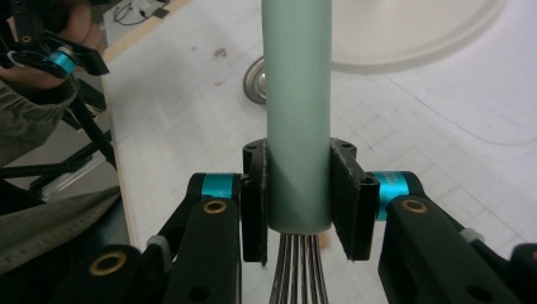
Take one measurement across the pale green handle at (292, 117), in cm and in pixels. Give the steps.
True size ≈ 2.0 cm
Edge pixels: (267, 117), (328, 117)
Apparent size = 328 − 267 = 61 px
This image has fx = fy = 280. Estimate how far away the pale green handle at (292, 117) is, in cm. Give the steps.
Distance from the camera = focal length × true size / apparent size = 280 × 2.0 / 61 = 9.2 cm
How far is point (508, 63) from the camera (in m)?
0.208
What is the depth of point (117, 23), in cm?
183.9
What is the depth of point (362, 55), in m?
0.250
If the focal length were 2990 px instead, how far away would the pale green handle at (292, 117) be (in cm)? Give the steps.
Distance from the camera = focal length × true size / apparent size = 2990 × 2.0 / 61 = 98.0 cm
